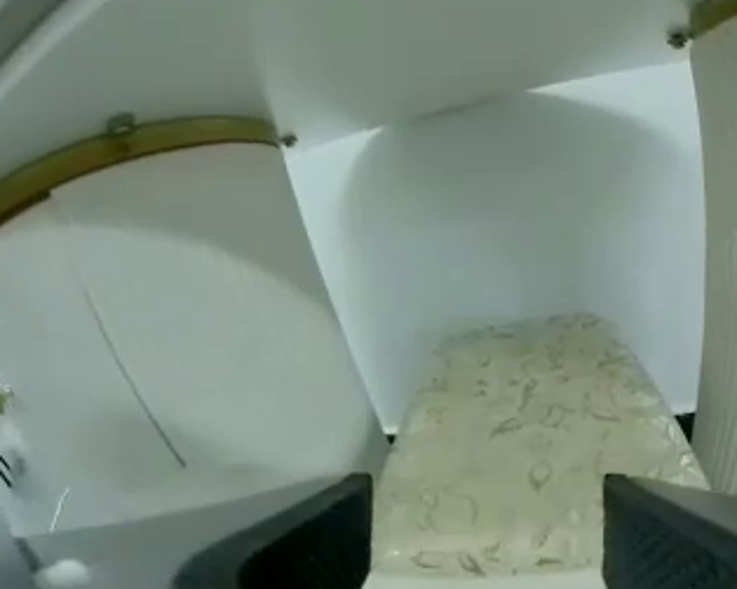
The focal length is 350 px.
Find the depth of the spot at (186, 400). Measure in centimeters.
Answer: Around 29.1 centimeters.
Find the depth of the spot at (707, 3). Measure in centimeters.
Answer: Around 12.0 centimeters.
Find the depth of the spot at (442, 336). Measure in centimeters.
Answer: Around 66.5 centimeters.
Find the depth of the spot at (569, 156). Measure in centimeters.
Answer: Around 45.0 centimeters.
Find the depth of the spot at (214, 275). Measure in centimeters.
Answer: Around 29.9 centimeters.
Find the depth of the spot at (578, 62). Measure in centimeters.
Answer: Around 30.3 centimeters.
